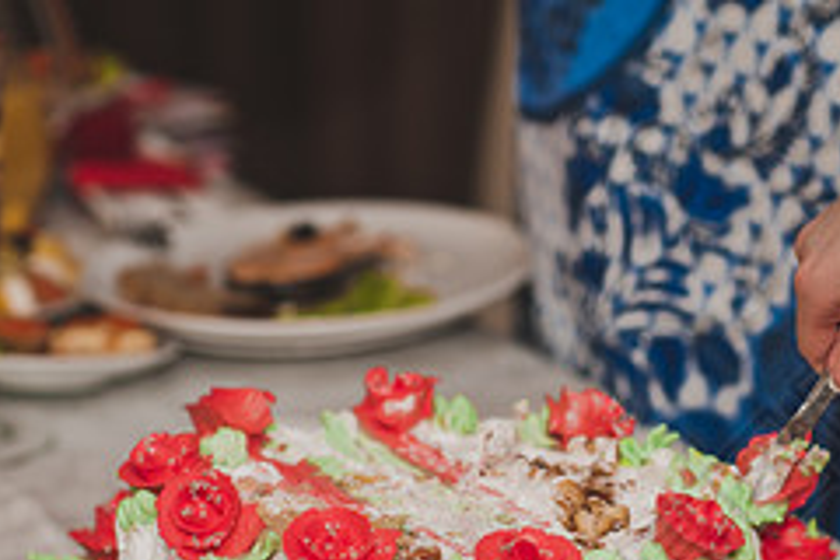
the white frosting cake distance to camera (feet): 3.4
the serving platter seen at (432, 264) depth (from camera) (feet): 5.6
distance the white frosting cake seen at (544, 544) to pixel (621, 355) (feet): 2.0
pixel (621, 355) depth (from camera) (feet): 5.4
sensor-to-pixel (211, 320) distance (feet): 5.1
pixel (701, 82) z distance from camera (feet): 5.2
